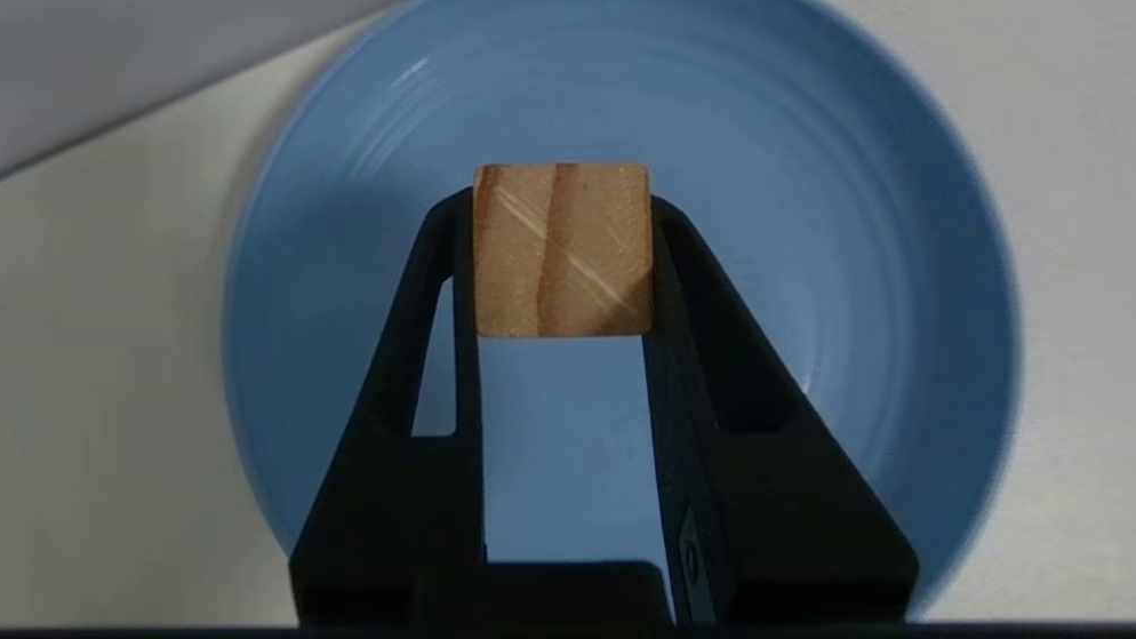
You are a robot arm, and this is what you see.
How wide is the wooden cube located at (564, 250), for grasping purposes? Tell me briefly. 2.7 cm, roughly.
What's the depth to the wooden cube located at (564, 250)? Tell me briefly. Estimated at 11.0 cm.
At what distance from the camera does the blue plate located at (846, 192) appear? Tell me briefly. Somewhere near 20.2 cm.
